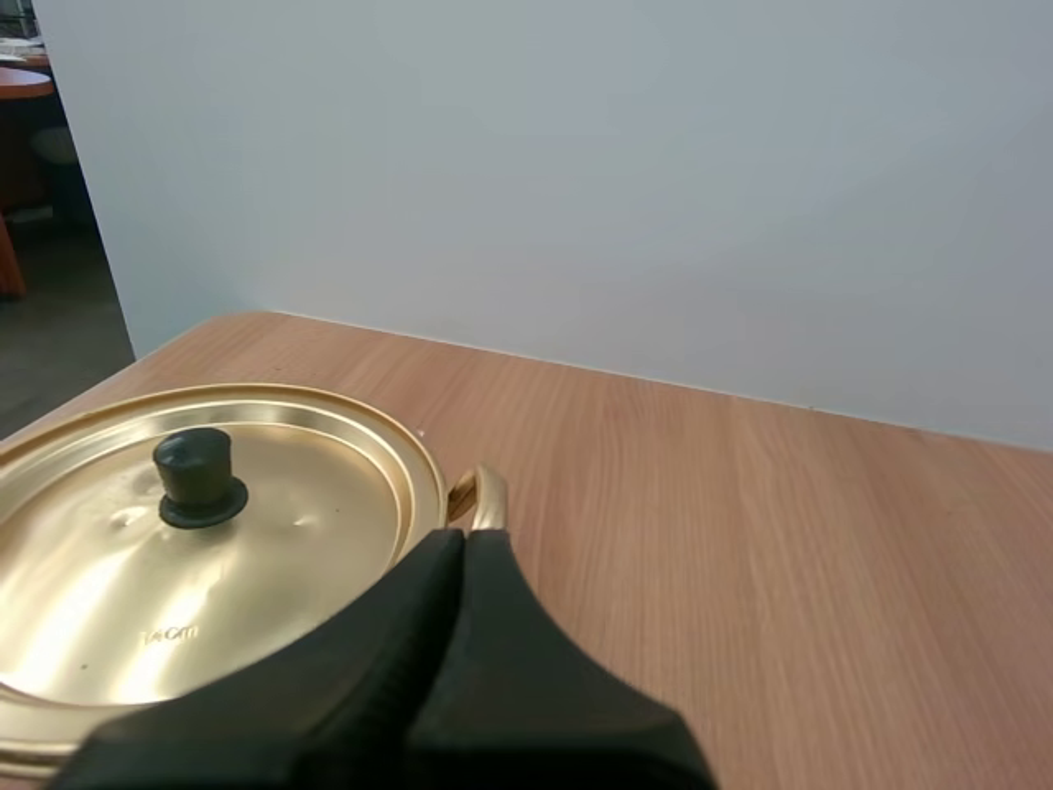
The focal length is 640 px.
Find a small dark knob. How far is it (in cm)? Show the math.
Position in the image: (199, 478)
Opposite edges: (192, 429), (206, 525)
Size in the image = √((206 - 192)² + (525 - 429)²) = 97 px
Actual size ≈ 3.4 cm
Depth = focal length × actual size / size in the image = 640 × 3.4 / 97 = 22.4 cm
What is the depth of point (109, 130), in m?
0.480
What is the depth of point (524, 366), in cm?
49.5
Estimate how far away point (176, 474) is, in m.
0.205
